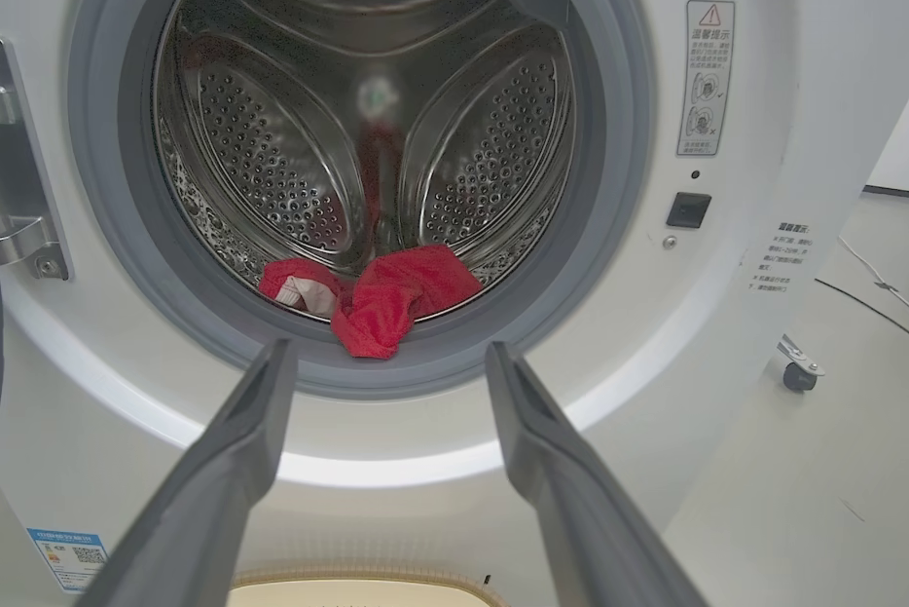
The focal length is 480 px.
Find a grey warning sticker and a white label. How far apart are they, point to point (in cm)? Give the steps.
Grey warning sticker: at (712, 14), depth ≈ 20.0 cm
White label: at (72, 550), depth ≈ 40.6 cm
Difference across the image ≈ 54.3 cm
Depth difference = 40.6 − 20.0 = 20.6 cm
Total distance = √(difference across the image² + depth difference²) = √(54.3² + 20.6²) = 58.1 cm
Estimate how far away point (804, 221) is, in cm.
23.8
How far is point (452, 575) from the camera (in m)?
0.44
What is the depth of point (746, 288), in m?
0.26
